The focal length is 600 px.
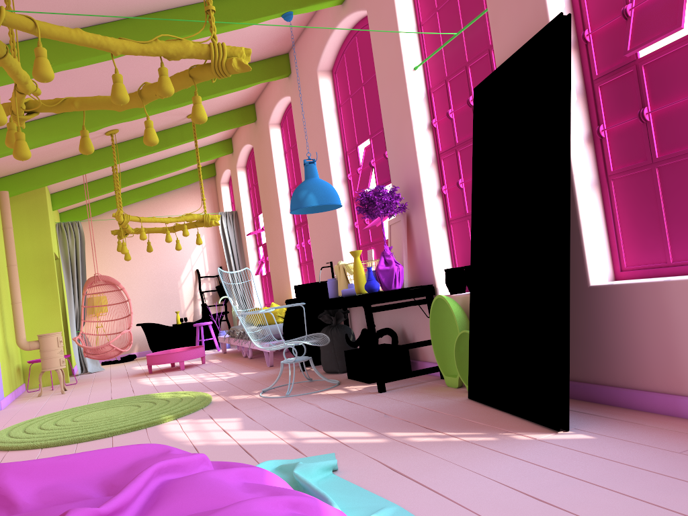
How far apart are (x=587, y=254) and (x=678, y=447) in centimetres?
127

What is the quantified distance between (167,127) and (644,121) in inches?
298

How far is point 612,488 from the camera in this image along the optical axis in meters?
2.26

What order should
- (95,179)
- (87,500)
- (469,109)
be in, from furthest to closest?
(95,179)
(469,109)
(87,500)

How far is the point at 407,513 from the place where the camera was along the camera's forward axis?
2.29 meters

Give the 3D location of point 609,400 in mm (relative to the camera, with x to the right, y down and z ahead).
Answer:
(1540, 787, 3452)

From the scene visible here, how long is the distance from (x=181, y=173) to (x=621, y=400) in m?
11.6

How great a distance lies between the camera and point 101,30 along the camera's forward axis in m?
5.23

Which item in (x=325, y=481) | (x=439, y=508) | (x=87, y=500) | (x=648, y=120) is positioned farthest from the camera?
(x=648, y=120)

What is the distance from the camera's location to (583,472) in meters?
2.47

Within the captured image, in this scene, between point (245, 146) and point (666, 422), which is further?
point (245, 146)

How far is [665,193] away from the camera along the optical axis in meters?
3.24

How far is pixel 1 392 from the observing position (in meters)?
7.29

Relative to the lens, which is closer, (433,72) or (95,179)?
(433,72)

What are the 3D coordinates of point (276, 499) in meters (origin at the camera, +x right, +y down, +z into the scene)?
(-0.18, 0.63, 1.61)

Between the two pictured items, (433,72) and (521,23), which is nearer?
(521,23)

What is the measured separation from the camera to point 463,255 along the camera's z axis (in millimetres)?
5108

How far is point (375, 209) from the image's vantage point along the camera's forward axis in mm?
5240

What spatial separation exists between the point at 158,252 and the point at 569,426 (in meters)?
11.5

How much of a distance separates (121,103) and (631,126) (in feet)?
9.49

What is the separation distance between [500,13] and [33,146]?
17.9ft

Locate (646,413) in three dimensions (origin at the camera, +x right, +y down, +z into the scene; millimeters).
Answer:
(1618, 796, 3192)

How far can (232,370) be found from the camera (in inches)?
312
